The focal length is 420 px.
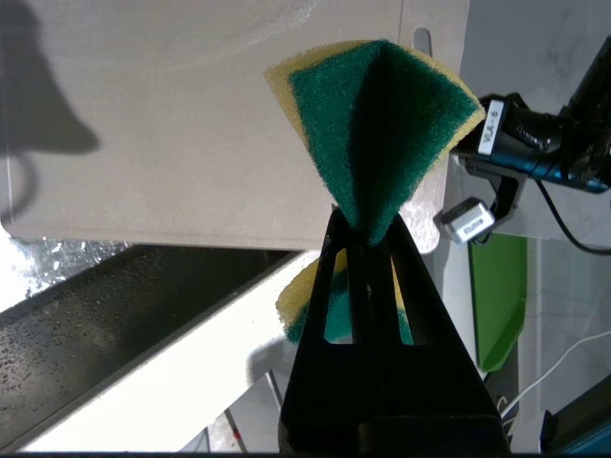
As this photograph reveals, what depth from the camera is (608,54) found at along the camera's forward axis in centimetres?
30.7

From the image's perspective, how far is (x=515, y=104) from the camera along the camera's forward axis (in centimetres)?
33.1

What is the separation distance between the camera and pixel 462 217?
0.370 metres

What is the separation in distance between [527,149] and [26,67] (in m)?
0.404

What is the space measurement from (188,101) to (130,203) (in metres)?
0.097

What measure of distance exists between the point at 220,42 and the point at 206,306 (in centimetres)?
24.2

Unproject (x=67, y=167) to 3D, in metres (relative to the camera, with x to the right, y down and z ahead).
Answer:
(-0.190, -0.049, 0.343)

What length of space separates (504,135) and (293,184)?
18.0cm

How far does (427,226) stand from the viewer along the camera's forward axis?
0.389 metres

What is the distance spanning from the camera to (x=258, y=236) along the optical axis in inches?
14.44

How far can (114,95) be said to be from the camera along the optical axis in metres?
0.336

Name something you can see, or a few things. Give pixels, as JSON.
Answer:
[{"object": "squeezed sponge", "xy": [375, 126]}]

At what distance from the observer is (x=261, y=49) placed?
0.336 metres

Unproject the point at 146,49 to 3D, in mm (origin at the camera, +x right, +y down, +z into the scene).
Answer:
(-124, -140, 332)

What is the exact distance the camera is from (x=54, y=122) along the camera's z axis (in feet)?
1.105
